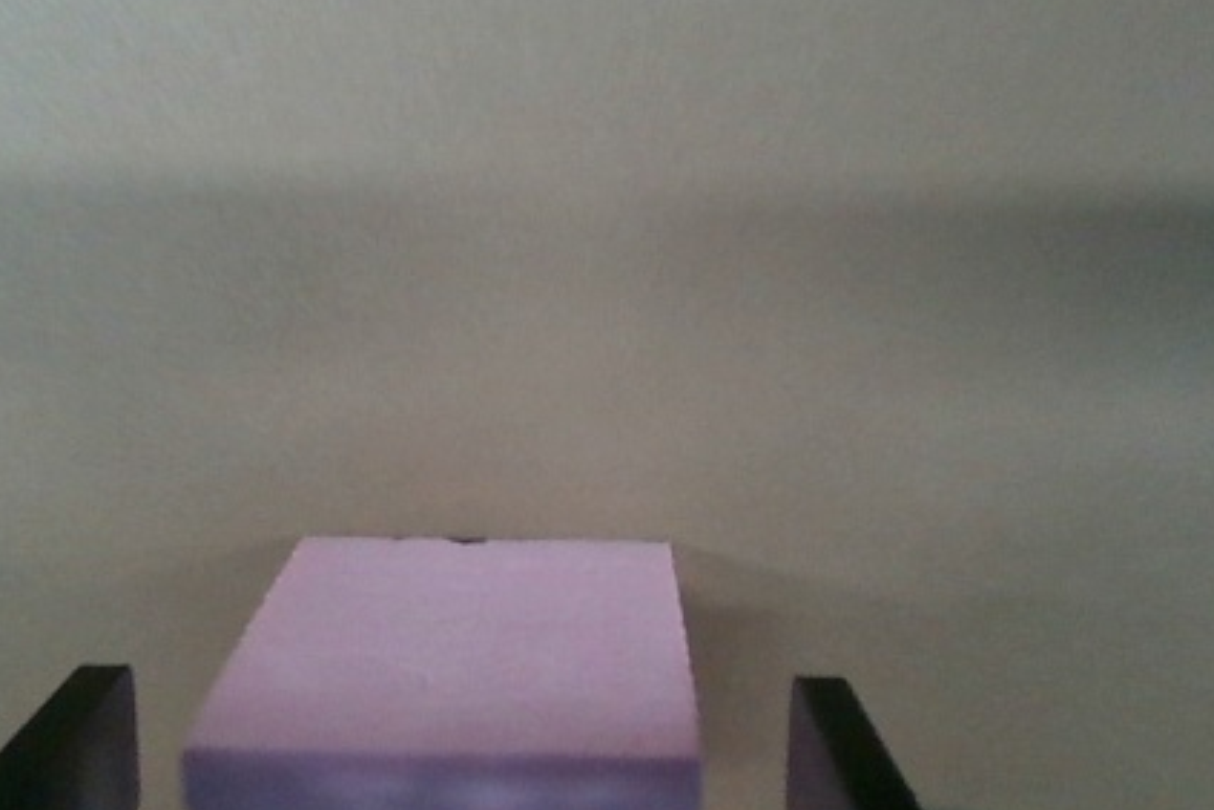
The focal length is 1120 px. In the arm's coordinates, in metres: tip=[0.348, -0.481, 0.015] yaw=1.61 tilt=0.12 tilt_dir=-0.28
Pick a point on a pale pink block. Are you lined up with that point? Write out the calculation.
Pale pink block: pixel (449, 719)
Spot straight below the gripper: (464, 731)
Offset right in the image ≈ 0.002 m
Offset up in the image ≈ 0.022 m
Image right, in the arm's axes = (cos(yaw), sin(yaw)) = (cos(1.61), sin(1.61)) = (-0.039, 0.999)
Image up, in the arm's axes = (-sin(yaw), cos(yaw)) = (-0.999, -0.039)
Move = offset right × image right + offset up × image up = 0.002 × (-0.039, 0.999) + 0.022 × (-0.999, -0.039) = (-0.022, 0.001) m
Goal = tip + move = (0.348, -0.481) + (-0.022, 0.001) = (0.326, -0.480) m
Length of the move = √((-0.022)² + 0.001²) = 0.022 m
Lined up (within 0.02 m)? 0.022 ≥ 0.02, so no
